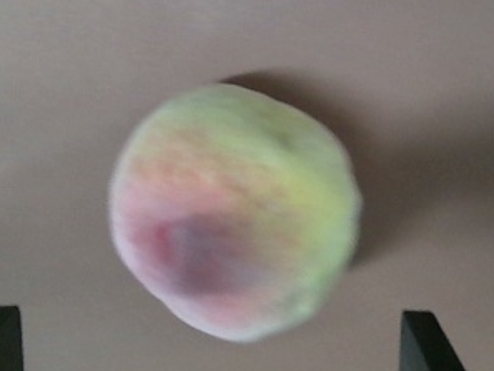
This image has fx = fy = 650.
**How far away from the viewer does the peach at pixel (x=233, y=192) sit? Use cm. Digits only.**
17.7

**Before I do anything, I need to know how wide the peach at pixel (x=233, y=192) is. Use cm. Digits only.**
7.4

